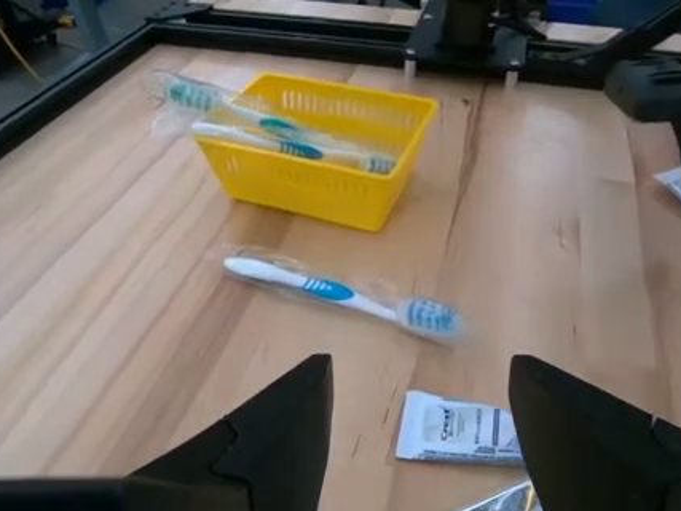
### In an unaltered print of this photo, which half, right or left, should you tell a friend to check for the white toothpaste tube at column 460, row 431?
right

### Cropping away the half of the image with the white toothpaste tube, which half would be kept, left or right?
left

